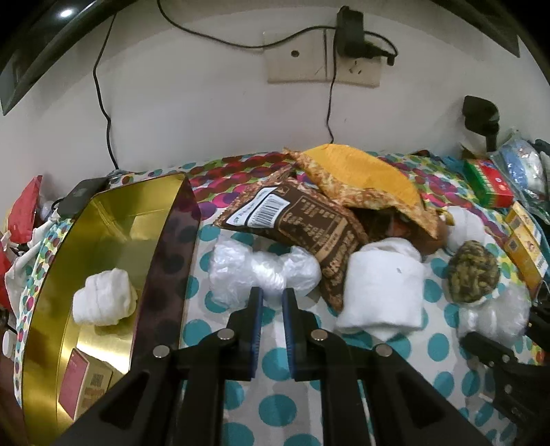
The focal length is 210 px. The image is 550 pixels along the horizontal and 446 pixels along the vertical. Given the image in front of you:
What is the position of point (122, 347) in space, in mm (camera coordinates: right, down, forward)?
(-129, 96, 129)

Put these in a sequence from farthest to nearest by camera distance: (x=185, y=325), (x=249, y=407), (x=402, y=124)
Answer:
(x=402, y=124), (x=185, y=325), (x=249, y=407)

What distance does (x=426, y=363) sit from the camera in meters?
0.104

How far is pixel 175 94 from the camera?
0.791ft

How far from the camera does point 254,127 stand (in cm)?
29.5

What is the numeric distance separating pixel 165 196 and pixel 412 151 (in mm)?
416

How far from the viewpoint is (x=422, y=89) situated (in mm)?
214

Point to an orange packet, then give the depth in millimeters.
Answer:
[361,172], 157 millimeters

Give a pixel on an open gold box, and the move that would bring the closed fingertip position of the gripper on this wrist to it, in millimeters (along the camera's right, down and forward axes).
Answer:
(113, 223), offset (-216, -52, 99)

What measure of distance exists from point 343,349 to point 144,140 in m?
0.397

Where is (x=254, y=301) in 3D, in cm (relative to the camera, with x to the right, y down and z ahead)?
(-0.8, 3.3, 10.3)

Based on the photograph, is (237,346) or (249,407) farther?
(249,407)

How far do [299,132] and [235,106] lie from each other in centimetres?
10.8

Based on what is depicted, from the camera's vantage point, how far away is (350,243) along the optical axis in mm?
148

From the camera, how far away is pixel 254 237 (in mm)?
205

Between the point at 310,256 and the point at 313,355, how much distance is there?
2.91 inches

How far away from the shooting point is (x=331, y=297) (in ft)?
0.464

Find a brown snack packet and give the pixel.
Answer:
[296, 223]

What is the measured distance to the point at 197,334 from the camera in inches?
5.62

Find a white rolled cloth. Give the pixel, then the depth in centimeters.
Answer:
[103,302], 11.9 centimeters

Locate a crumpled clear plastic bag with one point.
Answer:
(237, 274)

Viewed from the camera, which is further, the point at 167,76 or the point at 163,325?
the point at 167,76
